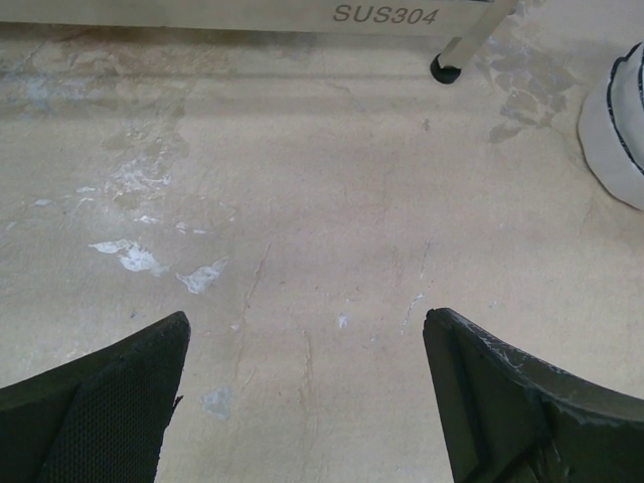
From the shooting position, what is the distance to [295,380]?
25.0cm

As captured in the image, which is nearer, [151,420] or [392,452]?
[151,420]

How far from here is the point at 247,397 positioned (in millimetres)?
242

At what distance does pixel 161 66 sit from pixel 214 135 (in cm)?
5.7

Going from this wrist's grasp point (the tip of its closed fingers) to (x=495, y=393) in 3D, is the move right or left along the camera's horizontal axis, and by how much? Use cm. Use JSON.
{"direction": "right", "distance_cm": 3.9}

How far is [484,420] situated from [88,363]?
0.089 metres

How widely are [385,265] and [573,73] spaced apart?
254 mm

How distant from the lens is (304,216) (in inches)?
10.88

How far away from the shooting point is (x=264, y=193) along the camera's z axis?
0.900 feet

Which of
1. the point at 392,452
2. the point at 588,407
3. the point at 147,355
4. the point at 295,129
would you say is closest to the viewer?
the point at 588,407

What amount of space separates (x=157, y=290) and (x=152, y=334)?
13.6 cm

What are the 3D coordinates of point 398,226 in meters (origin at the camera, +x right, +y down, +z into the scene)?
(0.052, -0.010, 0.290)

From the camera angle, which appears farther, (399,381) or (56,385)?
(399,381)

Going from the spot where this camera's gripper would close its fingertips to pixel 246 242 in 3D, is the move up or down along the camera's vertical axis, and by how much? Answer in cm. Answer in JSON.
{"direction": "up", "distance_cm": 2.6}

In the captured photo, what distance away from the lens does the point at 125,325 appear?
0.777 ft

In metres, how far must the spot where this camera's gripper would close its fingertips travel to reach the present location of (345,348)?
0.121

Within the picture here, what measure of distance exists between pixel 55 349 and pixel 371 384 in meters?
0.174

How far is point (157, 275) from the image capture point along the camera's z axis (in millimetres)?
247

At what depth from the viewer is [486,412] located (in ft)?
0.308

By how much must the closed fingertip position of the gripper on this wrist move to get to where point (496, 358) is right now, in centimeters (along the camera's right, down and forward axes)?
(4.2, 0.0, -5.2)

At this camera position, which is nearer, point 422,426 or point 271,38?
point 422,426

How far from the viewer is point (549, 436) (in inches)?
2.69

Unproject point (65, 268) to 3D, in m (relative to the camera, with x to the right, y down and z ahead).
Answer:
(-0.139, 0.015, 0.238)

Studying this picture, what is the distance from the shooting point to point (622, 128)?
0.298m

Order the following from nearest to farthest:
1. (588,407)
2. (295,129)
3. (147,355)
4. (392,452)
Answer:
1. (588,407)
2. (147,355)
3. (392,452)
4. (295,129)

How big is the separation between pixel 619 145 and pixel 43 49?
15.16 inches

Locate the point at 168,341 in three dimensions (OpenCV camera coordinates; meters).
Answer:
(-0.045, 0.029, 0.127)
